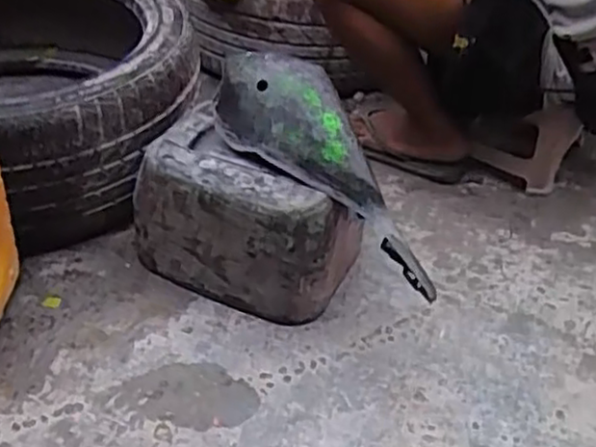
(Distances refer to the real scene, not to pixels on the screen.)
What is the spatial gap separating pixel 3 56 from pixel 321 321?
933 mm

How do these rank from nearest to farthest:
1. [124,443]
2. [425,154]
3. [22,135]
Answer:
[124,443]
[22,135]
[425,154]

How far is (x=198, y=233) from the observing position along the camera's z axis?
1.016 m

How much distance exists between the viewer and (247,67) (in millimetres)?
1048

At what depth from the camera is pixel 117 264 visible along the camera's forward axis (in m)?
1.127

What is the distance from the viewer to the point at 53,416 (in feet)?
2.928

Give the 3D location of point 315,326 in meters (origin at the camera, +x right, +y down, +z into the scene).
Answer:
(0.025, 0.148, 1.046)

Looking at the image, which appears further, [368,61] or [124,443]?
[368,61]

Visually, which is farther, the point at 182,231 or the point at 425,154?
the point at 425,154

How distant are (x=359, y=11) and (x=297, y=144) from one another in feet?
1.088

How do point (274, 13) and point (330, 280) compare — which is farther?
point (274, 13)

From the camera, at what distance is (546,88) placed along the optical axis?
119.7 centimetres

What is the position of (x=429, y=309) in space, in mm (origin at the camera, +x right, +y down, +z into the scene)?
(198, 129, 1094)

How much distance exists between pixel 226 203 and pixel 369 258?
30.4 centimetres

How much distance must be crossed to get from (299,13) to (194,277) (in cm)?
63.3

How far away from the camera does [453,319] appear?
3.588ft

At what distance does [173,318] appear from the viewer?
1042mm

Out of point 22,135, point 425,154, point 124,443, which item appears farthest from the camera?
point 425,154

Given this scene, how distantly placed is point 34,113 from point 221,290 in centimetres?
36.5

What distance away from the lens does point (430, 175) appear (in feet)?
4.620

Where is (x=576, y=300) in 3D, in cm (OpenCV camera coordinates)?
(43.5, 12.0, 115.0)

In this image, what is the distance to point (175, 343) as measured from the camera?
3.309ft

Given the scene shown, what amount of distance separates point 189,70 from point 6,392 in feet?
1.908
